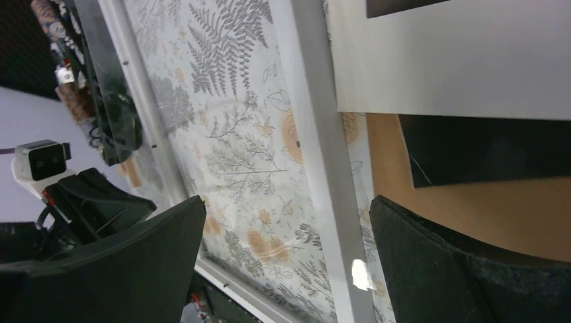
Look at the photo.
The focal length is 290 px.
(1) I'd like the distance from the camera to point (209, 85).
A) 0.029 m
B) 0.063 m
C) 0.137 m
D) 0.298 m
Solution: D
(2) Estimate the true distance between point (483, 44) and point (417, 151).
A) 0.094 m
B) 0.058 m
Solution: B
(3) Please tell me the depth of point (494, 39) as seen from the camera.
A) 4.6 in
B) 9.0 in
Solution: A
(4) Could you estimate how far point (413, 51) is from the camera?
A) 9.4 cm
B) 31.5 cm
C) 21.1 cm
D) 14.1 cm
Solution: D
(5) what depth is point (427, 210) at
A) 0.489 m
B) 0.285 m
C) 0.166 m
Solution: C
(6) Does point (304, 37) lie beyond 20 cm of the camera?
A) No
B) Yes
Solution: A
